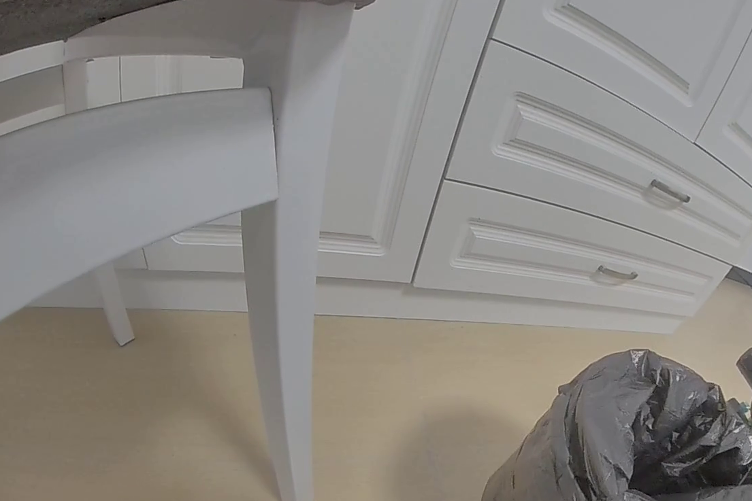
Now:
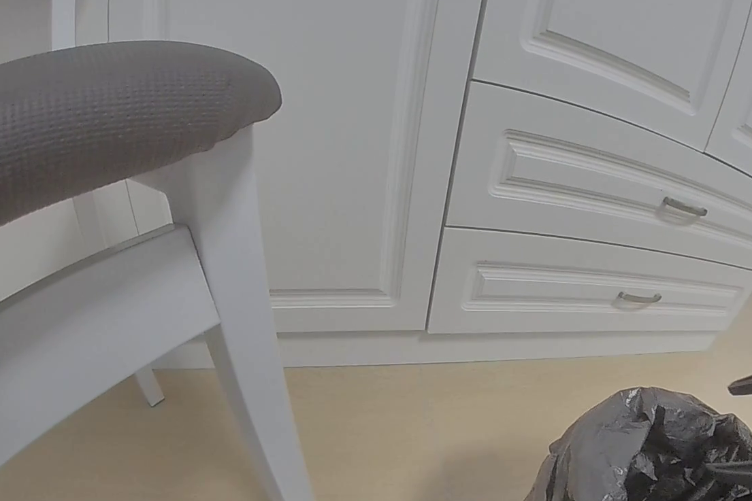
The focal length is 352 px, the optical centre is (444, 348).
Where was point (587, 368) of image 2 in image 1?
[561, 338]
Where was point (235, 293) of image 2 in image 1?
[297, 172]
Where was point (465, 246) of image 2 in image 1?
[461, 201]
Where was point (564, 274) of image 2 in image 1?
[551, 242]
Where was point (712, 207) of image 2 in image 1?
[695, 196]
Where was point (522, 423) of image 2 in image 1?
[500, 382]
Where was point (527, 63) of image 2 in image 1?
[545, 32]
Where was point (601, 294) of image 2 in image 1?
[582, 265]
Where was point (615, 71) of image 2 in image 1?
[625, 54]
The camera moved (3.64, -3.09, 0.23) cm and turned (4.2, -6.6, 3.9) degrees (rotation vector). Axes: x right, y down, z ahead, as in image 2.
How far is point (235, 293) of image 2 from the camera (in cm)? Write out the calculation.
Match in image 1: (297, 172)
Lens distortion: too large to triangulate
Estimated depth ≈ 12.2 cm
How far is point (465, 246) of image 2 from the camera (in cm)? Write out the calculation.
Match in image 1: (461, 201)
Lens distortion: small
Corrected for the turn = (461, 201) rotated by (-4.2, 6.6, -3.9) degrees = (492, 227)
Parallax in x = 492 − 465 = 27 px
Pixels from centre = 492 − 444 = 48 px
Depth = (focal length × move right − pixels from centre × move ahead) ÷ parallax = (352 × 3.64 − 48 × 0.23) ÷ 27 = (1281.28 − 11.04) ÷ 27 = 1270.24 ÷ 27 = 47.0 cm
